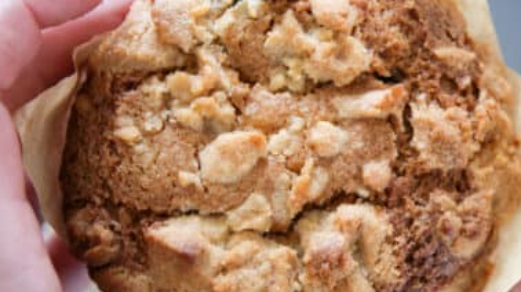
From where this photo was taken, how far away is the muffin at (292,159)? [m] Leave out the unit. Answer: 0.232
